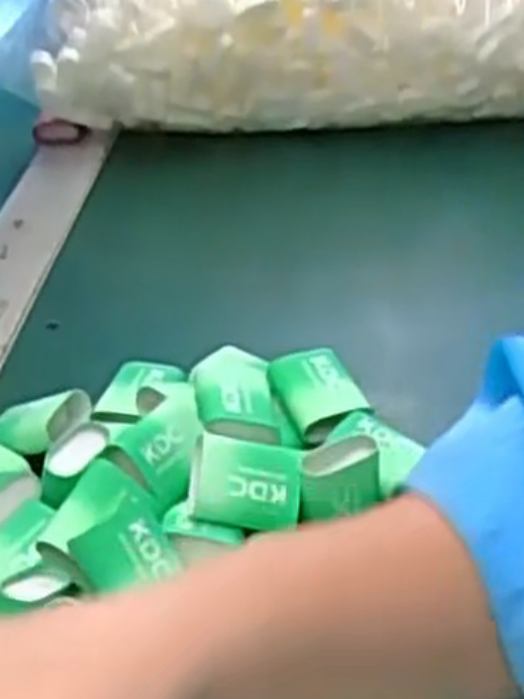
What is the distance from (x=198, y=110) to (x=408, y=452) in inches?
15.68

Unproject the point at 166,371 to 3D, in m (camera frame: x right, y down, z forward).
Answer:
(-0.045, 0.011, 0.534)

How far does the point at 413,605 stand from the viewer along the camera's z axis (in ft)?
0.947

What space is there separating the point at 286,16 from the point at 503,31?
0.473 ft

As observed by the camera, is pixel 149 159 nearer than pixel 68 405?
No

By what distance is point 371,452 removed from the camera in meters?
0.442

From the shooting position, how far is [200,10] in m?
0.765

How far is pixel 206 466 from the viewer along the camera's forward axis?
0.435 meters

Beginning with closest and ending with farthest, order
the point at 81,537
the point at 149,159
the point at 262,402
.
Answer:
the point at 81,537, the point at 262,402, the point at 149,159

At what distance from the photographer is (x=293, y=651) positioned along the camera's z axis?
27.0cm

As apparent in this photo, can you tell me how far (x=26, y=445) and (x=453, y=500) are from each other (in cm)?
24.3

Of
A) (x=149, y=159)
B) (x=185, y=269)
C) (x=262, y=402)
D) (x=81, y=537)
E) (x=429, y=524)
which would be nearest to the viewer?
(x=429, y=524)

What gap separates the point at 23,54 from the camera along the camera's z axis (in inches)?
30.10

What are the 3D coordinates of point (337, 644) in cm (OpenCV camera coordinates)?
(1.9, 7.4, 27.9)

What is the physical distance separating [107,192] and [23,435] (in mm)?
313

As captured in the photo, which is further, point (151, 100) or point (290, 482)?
point (151, 100)

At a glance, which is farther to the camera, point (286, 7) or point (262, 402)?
point (286, 7)

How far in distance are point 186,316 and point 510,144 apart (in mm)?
270

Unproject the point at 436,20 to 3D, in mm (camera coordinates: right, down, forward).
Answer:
(117, -219, 753)

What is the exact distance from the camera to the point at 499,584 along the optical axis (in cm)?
30.1

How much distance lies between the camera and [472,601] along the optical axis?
0.967ft

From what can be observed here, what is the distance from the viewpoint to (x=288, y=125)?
80.2 centimetres

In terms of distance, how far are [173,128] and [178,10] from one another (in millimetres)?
83
